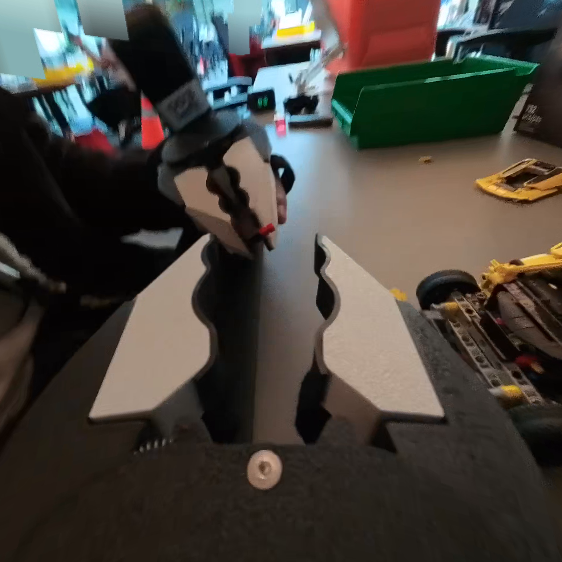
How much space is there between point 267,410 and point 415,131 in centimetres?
55.0

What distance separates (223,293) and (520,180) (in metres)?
0.422

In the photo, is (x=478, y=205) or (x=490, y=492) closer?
(x=490, y=492)

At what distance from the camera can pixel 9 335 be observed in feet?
0.814

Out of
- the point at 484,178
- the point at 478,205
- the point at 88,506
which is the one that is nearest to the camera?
the point at 88,506

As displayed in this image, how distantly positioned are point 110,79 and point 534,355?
4.047m

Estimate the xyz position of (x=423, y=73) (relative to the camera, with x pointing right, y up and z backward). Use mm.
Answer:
(310, 458, -634)

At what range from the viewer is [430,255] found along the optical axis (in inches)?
12.09

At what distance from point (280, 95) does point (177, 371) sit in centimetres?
116.9

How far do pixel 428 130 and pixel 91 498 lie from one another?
25.44 inches

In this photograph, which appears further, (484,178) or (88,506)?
(484,178)

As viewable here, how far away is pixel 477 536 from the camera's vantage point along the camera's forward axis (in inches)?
1.79

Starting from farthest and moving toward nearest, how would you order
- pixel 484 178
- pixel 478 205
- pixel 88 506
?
1. pixel 484 178
2. pixel 478 205
3. pixel 88 506

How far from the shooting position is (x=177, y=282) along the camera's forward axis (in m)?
0.100

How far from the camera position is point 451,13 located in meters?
3.149

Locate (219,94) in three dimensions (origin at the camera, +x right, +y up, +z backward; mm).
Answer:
(-291, 875, -1312)

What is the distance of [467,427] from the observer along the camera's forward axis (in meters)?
0.062

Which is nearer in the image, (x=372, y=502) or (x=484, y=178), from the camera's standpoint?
(x=372, y=502)

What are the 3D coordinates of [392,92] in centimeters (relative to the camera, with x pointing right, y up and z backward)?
(18.3, 31.2, -47.6)

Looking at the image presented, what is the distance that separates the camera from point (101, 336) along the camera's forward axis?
0.079 m

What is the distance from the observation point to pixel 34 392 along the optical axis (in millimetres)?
244

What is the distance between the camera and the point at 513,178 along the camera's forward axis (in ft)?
1.323

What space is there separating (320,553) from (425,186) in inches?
18.02
